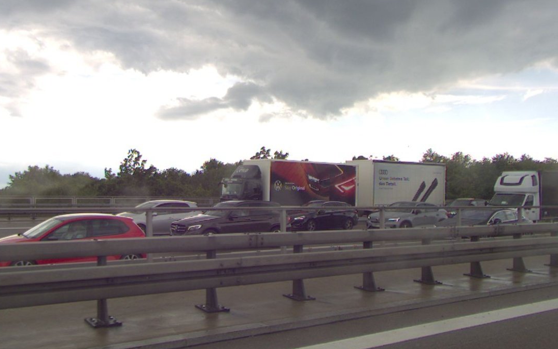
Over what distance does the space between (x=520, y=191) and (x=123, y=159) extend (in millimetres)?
43098

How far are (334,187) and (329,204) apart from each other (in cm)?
2394

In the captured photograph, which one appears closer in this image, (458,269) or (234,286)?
(234,286)

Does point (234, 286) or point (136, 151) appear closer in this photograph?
point (234, 286)

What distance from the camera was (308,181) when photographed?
104 feet

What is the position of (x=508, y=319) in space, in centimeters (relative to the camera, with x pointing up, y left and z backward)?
(-164, -266, -650)

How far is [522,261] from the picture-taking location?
10421mm

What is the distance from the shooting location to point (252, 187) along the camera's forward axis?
28.4 meters

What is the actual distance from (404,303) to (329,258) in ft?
3.48

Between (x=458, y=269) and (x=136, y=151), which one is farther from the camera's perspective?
(x=136, y=151)

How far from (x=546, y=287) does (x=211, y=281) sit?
5.35 m

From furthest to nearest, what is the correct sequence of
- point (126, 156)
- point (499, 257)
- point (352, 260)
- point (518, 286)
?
point (126, 156), point (499, 257), point (518, 286), point (352, 260)

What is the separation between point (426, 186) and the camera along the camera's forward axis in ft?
127

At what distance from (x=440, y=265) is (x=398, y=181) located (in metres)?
28.0

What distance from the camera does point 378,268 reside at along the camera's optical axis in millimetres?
8550

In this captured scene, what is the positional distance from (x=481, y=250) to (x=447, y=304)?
2.40 meters

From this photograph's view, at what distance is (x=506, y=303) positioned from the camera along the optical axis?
7107mm

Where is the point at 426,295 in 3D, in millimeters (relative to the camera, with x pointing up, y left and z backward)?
(-1534, -1900, -7103)

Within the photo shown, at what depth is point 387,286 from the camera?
24.2 ft

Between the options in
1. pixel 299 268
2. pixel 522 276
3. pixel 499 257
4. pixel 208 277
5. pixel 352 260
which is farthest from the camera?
pixel 499 257

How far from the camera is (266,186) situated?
2980 centimetres

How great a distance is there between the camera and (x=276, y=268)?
611 centimetres

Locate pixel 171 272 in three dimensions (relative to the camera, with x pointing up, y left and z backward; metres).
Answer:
(-0.99, 1.13, -5.23)
